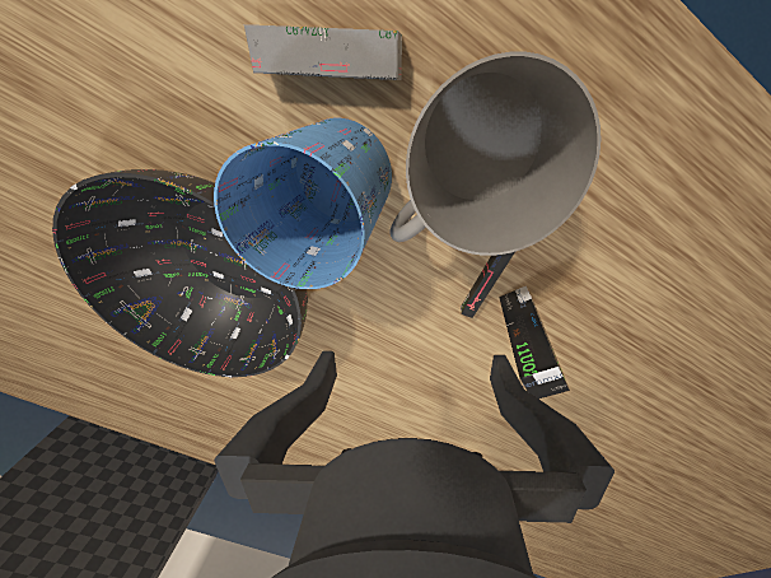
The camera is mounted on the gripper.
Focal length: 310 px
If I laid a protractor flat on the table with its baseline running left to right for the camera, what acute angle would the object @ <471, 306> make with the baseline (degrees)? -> about 72 deg
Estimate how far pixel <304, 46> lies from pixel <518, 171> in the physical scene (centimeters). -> about 17.0 cm
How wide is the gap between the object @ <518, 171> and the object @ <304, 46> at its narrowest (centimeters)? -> about 2.7 cm
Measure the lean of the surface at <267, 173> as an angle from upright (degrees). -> about 0 deg
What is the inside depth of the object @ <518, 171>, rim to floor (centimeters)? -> about 8.9 cm
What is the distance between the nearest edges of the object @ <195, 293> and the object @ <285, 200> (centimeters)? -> about 0.8 cm
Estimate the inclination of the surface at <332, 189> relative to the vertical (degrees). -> about 90 deg
